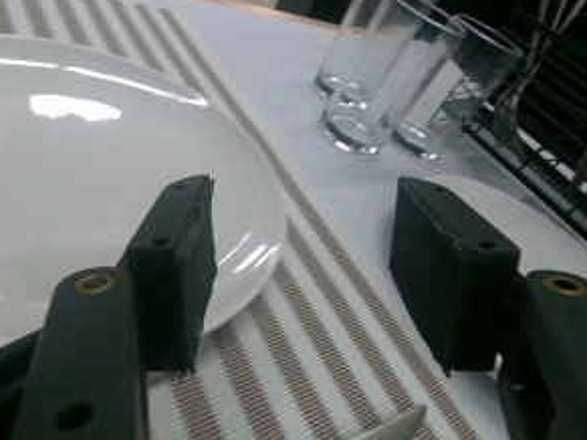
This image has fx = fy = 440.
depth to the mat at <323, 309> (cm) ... 21.7
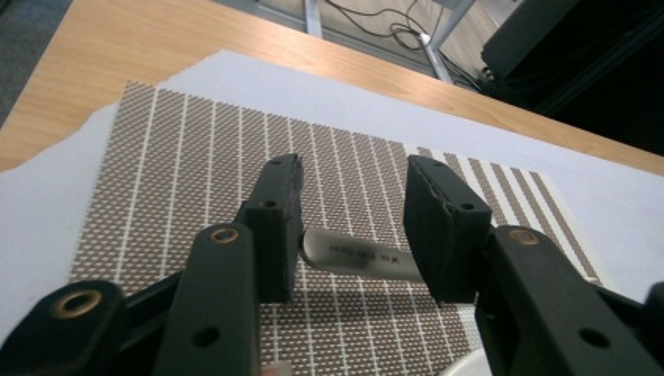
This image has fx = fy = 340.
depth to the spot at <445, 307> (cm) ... 15.6
